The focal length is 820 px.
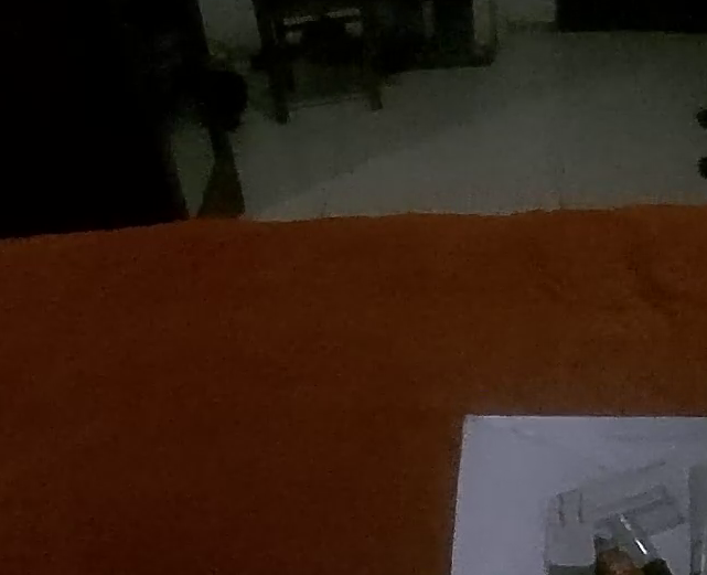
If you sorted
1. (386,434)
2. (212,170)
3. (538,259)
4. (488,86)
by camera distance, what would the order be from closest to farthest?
(386,434)
(538,259)
(212,170)
(488,86)

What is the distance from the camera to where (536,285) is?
0.890 meters

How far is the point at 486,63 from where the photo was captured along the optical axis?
3.028 metres

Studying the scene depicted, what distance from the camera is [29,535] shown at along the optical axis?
2.136 feet

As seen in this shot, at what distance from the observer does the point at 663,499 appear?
1.837 feet

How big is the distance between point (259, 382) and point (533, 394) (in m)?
0.265

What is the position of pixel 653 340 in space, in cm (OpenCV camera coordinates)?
(29.9, 4.8, 78.0)

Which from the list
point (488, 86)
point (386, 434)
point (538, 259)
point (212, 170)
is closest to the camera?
point (386, 434)

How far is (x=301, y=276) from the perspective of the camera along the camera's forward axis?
959 mm

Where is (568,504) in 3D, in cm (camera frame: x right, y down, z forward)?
(15.6, 15.7, 56.6)

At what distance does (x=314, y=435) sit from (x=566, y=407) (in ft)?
0.755

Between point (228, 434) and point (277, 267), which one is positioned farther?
point (277, 267)

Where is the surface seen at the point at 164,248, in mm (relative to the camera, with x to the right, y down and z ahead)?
(-246, -55, 1050)

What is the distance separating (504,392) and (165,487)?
32.3 centimetres

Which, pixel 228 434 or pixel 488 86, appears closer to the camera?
pixel 228 434

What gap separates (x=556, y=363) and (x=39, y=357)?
1.854ft

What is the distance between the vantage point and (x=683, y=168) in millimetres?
2138

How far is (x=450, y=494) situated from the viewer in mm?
641

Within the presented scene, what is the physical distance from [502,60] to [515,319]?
2.403 metres

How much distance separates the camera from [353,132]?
2644 millimetres

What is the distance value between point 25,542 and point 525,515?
16.71 inches

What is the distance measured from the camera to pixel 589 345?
0.789 meters

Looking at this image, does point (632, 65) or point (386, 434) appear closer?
point (386, 434)
